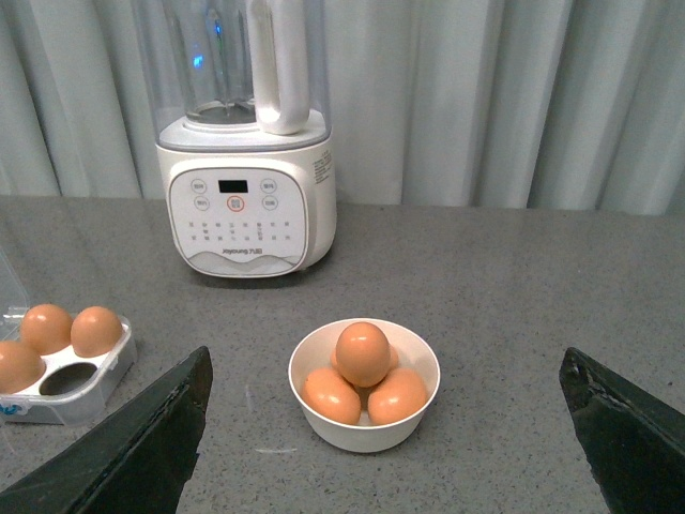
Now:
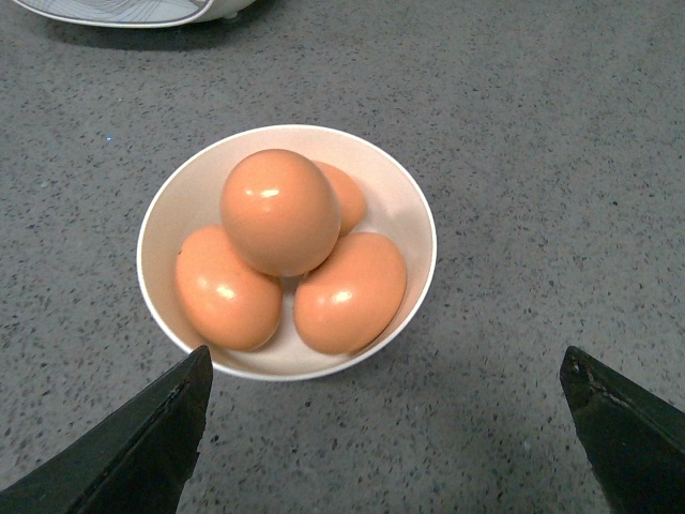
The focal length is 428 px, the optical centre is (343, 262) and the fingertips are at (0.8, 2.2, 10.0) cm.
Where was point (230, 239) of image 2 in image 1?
[337, 367]
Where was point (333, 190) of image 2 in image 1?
[388, 343]
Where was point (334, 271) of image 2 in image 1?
[388, 383]
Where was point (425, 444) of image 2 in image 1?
[451, 488]
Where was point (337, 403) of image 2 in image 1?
[396, 467]
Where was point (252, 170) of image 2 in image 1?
[352, 330]
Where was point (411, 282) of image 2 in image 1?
[428, 389]
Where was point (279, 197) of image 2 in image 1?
[366, 340]
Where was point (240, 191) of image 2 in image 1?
[348, 339]
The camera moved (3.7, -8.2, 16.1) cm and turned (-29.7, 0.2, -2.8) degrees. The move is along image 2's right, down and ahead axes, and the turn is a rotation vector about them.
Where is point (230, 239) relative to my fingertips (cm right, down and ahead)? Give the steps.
In image 1: (337, 367)
Lens distortion: small
Without the rotation = (337, 367) rotated by (29.7, -0.2, 2.8) degrees = (336, 140)
Parallax in x = 336 - 230 = 106 px
Pixels from centre = 336 - 343 = -7 px
Depth = (focal length × move right - pixels from centre × move ahead) / parallax = (428 × 3.7 - (-7) × 16.1) / 106 = (1583.6 - (-112.7)) / 106 = 1696.3 / 106 = 16.0 cm
Right of the camera = (x - centre x) × depth / focal length = (230 - 343) × 16.0 / 428 = -4.2 cm
Down from the camera = (y - centre y) × depth / focal length = (239 - 262) × 16.0 / 428 = -0.9 cm
From the fingertips = (right, down, depth) - fingertips = (-4.2, -0.9, 16.0) - (0.8, 2.2, 10.0) = (-5.0, -3.1, 6.0) cm
Between the fingers? no
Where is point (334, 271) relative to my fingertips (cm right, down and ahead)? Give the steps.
In image 1: (388, 383)
Lens distortion: small
Without the rotation = (388, 383) rotated by (29.7, -0.2, 2.8) degrees = (386, 158)
Parallax in y = 158 - 271 = -113 px
Pixels from centre = 158 - 262 = -104 px
Depth = (focal length × move down - pixels from centre × move ahead) / parallax = (428 × (-8.2) - (-104) × 16.1) / (-113) = (-3509.6 - (-1674.4)) / (-113) = -1835.2 / (-113) = 16.2 cm
Right of the camera = (x - centre x) × depth / focal length = (334 - 343) × 16.2 / 428 = -0.3 cm
Down from the camera = (y - centre y) × depth / focal length = (271 - 262) × 16.2 / 428 = 0.3 cm
From the fingertips = (right, down, depth) - fingertips = (-0.3, 0.3, 16.2) - (0.8, 2.2, 10.0) = (-1.1, -1.9, 6.2) cm
Between the fingers? no
